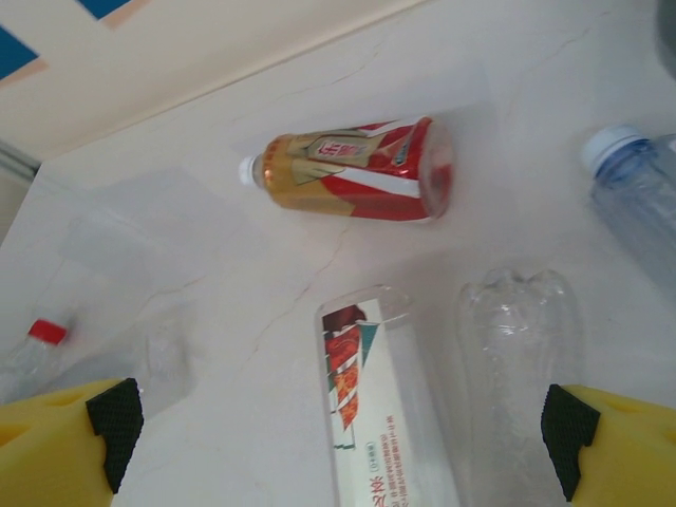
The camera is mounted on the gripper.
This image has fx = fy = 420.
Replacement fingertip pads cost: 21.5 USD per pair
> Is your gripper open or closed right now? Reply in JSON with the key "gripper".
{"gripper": "open"}
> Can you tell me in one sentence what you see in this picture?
Several plastic bottles are lying on a pale, faintly veined surface, with yellow and black gripper fingers at the lower left and right.
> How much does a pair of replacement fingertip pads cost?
A pair of replacement fingertip pads costs 21.5 USD.
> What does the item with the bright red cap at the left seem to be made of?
It seems to be made of clear plastic.
> Distance of the gold-and-red bottle located at (354,168) from the lens in centimetres? Just the number.
28.4
